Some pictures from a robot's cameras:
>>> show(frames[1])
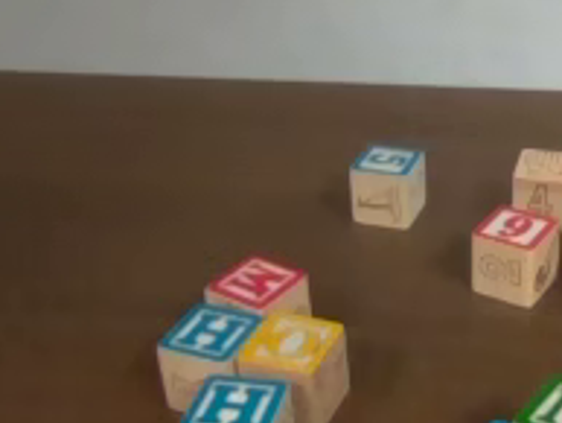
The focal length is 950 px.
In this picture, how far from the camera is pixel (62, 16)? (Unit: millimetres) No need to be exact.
About 678 mm

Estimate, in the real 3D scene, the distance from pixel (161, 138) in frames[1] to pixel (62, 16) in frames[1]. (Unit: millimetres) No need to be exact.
About 145 mm

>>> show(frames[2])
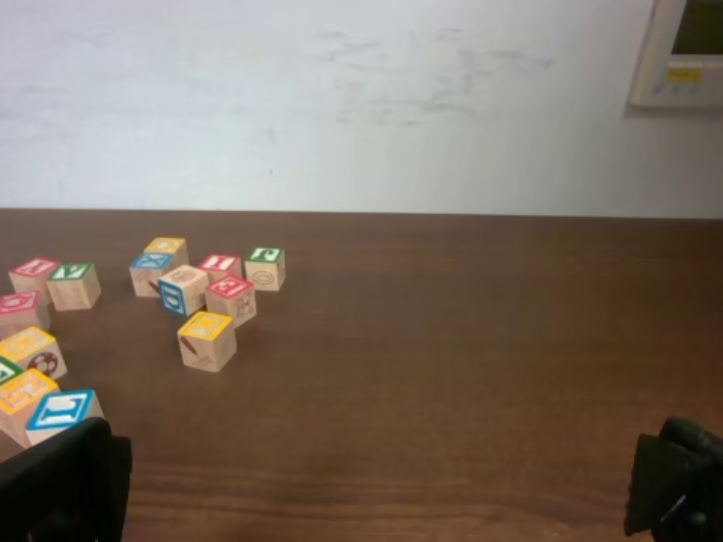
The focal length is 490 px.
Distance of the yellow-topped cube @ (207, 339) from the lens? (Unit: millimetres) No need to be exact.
About 346 mm

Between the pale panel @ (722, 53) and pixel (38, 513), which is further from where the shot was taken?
The pale panel @ (722, 53)

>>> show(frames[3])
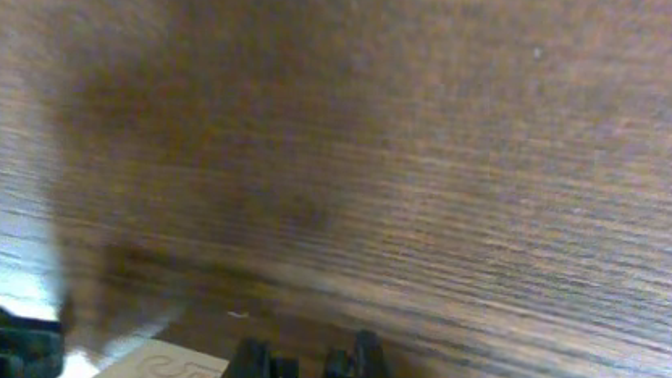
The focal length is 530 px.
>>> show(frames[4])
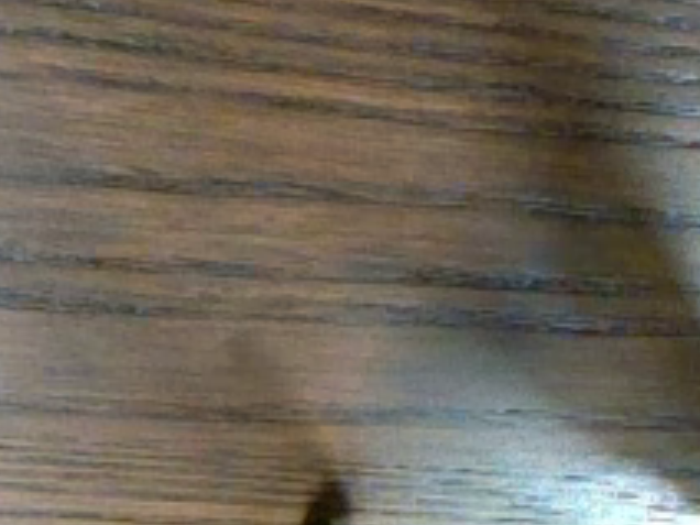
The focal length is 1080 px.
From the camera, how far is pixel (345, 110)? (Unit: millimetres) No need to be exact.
About 78 mm

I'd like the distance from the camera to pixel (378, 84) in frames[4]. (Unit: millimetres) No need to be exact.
About 77 mm

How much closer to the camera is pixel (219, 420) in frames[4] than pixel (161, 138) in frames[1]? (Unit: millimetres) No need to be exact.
498 mm

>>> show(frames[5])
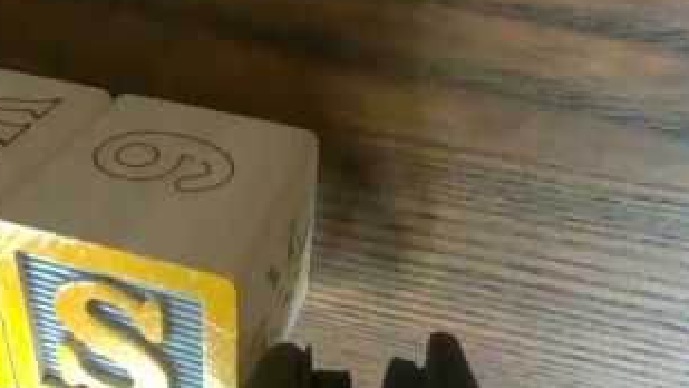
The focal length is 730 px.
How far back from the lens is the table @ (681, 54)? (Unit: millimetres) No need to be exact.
About 80 mm

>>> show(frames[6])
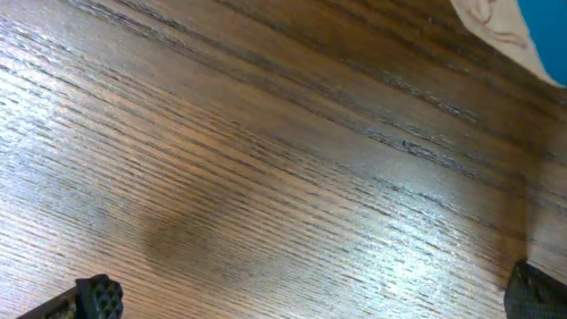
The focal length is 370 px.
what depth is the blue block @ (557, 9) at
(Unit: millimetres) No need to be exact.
About 35 mm

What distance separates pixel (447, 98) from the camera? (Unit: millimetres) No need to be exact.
About 71 mm

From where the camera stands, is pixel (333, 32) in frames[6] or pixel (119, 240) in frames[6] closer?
Pixel (333, 32) in frames[6]

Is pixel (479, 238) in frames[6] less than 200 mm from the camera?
Yes

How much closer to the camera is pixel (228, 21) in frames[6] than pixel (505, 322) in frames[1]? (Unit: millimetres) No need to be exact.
327 mm

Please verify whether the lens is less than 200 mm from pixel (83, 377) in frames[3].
Yes

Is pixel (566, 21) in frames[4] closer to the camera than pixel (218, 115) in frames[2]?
Yes

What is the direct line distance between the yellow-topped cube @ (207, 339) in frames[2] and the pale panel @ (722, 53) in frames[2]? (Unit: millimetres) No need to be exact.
About 617 mm

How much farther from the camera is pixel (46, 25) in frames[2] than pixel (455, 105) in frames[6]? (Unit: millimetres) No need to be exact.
442 mm

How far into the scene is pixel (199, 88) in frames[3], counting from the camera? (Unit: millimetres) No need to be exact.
About 131 mm

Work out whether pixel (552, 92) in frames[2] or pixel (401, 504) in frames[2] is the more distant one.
Pixel (552, 92) in frames[2]

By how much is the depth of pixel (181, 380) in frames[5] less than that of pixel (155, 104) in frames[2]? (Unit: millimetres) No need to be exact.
474 mm

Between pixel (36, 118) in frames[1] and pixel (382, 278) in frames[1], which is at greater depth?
Pixel (36, 118) in frames[1]

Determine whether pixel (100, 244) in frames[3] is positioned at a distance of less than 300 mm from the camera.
Yes

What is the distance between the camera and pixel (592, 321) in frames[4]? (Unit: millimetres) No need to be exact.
About 88 mm

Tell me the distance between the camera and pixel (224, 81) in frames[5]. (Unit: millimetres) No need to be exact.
About 96 mm

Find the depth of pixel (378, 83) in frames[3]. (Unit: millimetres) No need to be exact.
About 121 mm

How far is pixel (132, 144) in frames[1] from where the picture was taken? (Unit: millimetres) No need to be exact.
About 589 mm

